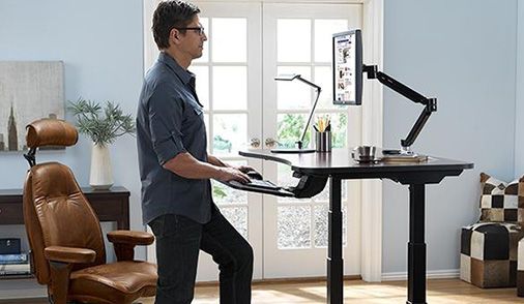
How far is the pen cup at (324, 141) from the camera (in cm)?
408.6
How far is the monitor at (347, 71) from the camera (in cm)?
375.8
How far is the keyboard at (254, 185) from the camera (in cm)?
320.5
